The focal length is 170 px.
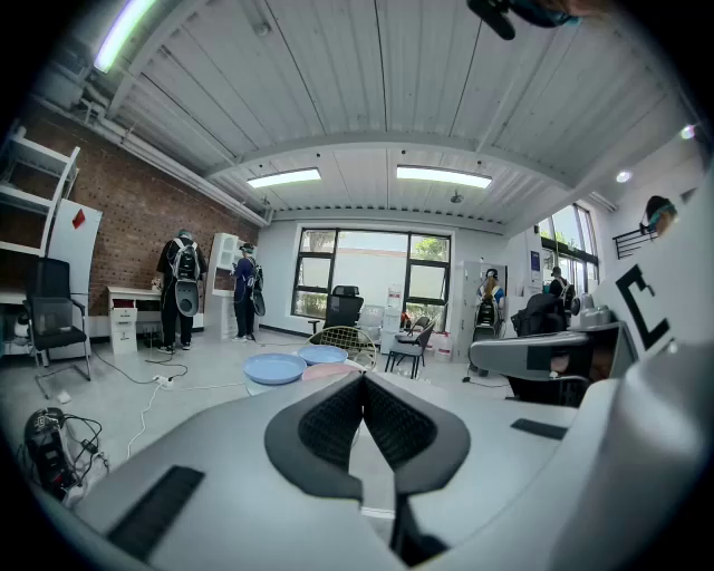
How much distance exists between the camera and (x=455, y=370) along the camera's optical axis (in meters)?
2.260

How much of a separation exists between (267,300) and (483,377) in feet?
14.719

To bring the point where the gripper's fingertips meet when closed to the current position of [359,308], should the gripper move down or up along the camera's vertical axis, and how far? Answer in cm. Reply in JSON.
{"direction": "down", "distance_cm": 22.4}

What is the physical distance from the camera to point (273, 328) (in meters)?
3.630

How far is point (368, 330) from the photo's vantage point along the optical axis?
2299mm

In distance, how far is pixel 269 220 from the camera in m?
3.608

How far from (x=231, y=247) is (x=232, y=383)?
8.535ft

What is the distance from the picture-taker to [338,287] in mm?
2448

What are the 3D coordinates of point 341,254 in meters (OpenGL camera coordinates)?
(-0.405, 0.761, -3.768)

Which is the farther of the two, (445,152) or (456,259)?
(456,259)

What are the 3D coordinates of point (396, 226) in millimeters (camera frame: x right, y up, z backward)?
(772, 1292, -3386)

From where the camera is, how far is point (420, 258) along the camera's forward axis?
3.505 meters

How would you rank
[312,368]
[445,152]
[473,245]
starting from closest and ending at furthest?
[312,368] → [445,152] → [473,245]

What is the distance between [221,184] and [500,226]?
5785 millimetres

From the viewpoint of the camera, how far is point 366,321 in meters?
2.724

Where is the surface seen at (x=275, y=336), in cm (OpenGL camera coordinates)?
(-174.9, -99.2, -320.1)

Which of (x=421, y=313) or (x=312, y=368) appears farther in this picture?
(x=421, y=313)

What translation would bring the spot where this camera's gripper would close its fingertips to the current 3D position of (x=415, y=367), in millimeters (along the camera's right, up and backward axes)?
(692, -945, -1844)

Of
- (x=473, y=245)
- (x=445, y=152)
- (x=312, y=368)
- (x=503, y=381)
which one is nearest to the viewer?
(x=312, y=368)

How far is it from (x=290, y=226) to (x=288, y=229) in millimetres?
76

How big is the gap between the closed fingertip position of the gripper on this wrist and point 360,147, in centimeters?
222.0

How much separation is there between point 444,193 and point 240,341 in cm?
428.6

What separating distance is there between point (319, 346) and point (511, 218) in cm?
414.5

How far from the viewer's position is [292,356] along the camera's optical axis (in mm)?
686

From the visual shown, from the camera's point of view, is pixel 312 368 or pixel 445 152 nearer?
pixel 312 368

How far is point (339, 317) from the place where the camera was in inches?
90.60

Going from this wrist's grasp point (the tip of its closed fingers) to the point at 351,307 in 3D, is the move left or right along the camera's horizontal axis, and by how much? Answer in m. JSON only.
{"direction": "left", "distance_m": 0.117}
